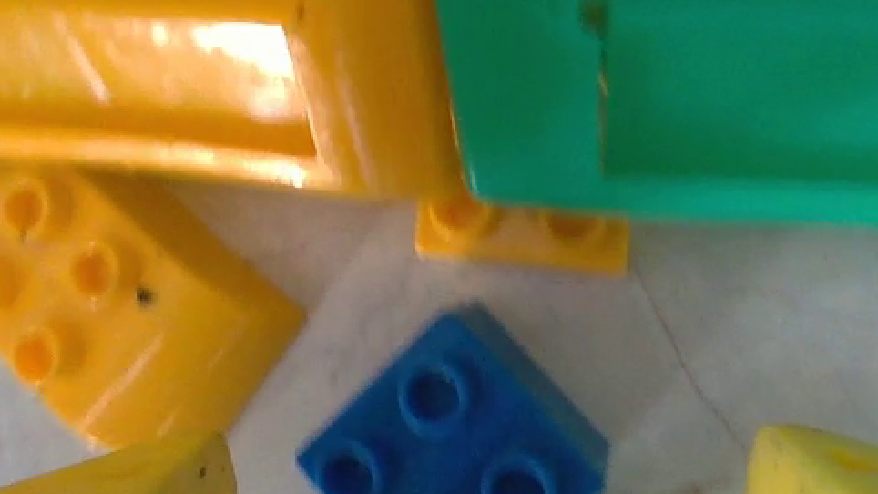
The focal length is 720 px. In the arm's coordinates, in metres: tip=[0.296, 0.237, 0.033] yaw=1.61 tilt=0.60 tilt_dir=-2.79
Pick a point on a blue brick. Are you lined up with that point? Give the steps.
Blue brick: pixel (449, 467)
Where the gripper would land if it went straight down: (487, 465)
Error right in the picture ≈ -0.006 m
Error up in the picture ≈ -0.001 m
Picture right, in the arm's axes = (cos(yaw), sin(yaw)) = (cos(1.61), sin(1.61)) = (-0.039, 0.999)
Picture up, in the arm's axes = (-sin(yaw), cos(yaw)) = (-0.999, -0.039)
Move = error right × picture right + error up × picture up = -0.006 × (-0.039, 0.999) + (-0.001) × (-0.999, -0.039) = (0.001, -0.006) m
Target = tip + move = (0.296, 0.237) + (0.001, -0.006) = (0.297, 0.231) m
Distance to move = √(0.001² + (-0.006)²) = 0.006 m
Lined up (within 0.02 m)? 0.006 < 0.02, so yes
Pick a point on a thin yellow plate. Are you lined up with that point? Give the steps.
Thin yellow plate: pixel (521, 232)
Where the gripper would land if it went straight down: (487, 465)
Error right in the picture ≈ 0.003 m
Error up in the picture ≈ 0.030 m
Picture right, in the arm's axes = (cos(yaw), sin(yaw)) = (cos(1.61), sin(1.61)) = (-0.039, 0.999)
Picture up, in the arm's axes = (-sin(yaw), cos(yaw)) = (-0.999, -0.039)
Move = error right × picture right + error up × picture up = 0.003 × (-0.039, 0.999) + 0.030 × (-0.999, -0.039) = (-0.030, 0.002) m
Target = tip + move = (0.296, 0.237) + (-0.030, 0.002) = (0.266, 0.239) m
Distance to move = √((-0.030)² + 0.002²) = 0.030 m
Lined up (within 0.02 m)? 0.030 ≥ 0.02, so no
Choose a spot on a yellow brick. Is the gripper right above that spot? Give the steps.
Yellow brick: pixel (102, 321)
Where the gripper would land if it went straight down: (487, 465)
Error right in the picture ≈ -0.060 m
Error up in the picture ≈ 0.017 m
Picture right, in the arm's axes = (cos(yaw), sin(yaw)) = (cos(1.61), sin(1.61)) = (-0.039, 0.999)
Picture up, in the arm's axes = (-sin(yaw), cos(yaw)) = (-0.999, -0.039)
Move = error right × picture right + error up × picture up = -0.060 × (-0.039, 0.999) + 0.017 × (-0.999, -0.039) = (-0.015, -0.061) m
Target = tip + move = (0.296, 0.237) + (-0.015, -0.061) = (0.281, 0.176) m
Distance to move = √((-0.015)² + (-0.061)²) = 0.063 m
Lined up (within 0.02 m)? 0.063 ≥ 0.02, so no
